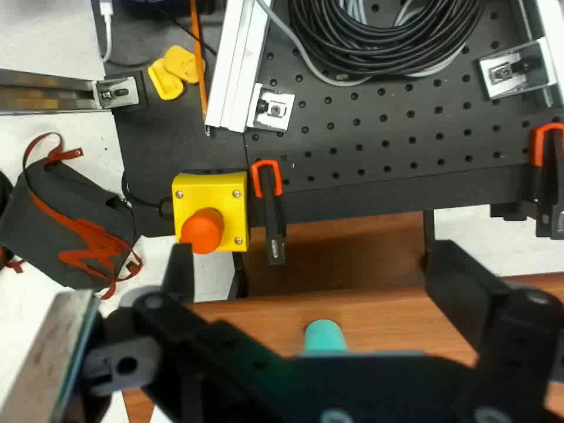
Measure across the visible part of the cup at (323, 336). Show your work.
Real size ≈ 3.9 cm
Opposite edges: (304, 337), (344, 336)
Size in pixels = √((344 - 304)² + (337 - 336)²) = 40 px
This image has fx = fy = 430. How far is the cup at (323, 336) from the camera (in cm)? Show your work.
Depth = focal length · real size / size in pixels = 430 · 3.9 / 40 = 41.9 cm
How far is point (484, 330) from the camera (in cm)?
12.4
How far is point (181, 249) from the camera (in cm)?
15.0
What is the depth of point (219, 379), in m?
0.08
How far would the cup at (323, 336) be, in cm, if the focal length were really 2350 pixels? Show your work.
Depth = focal length · real size / size in pixels = 2350 · 3.9 / 40 = 229.1 cm
